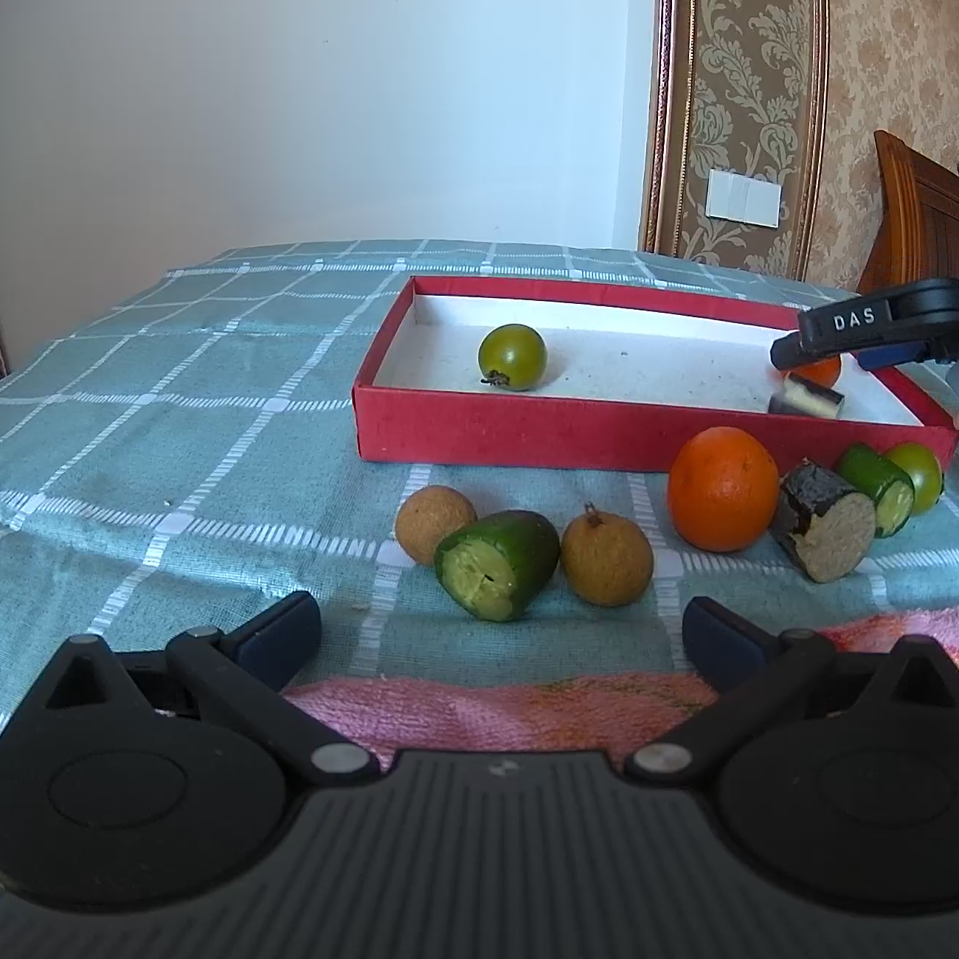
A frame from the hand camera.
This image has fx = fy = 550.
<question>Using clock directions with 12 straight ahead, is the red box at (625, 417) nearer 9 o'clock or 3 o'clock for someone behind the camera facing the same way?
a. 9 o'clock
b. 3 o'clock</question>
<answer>b</answer>
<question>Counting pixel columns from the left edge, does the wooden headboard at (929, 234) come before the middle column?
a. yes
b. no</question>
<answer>b</answer>
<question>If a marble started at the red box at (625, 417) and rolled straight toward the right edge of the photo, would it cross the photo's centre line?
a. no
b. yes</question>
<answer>a</answer>
